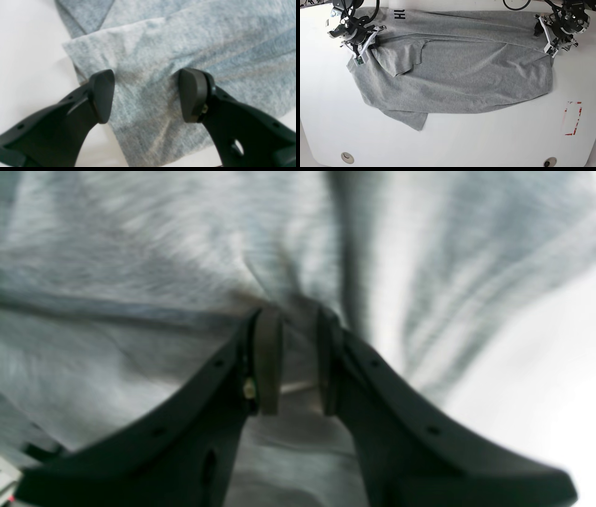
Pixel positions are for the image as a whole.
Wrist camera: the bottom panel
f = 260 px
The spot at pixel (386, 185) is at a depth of 10.8 cm.
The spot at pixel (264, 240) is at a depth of 11.1 cm.
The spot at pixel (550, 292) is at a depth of 12.4 cm.
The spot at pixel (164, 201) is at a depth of 11.3 cm.
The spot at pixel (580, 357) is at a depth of 13.1 cm.
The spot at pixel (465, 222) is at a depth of 11.8 cm.
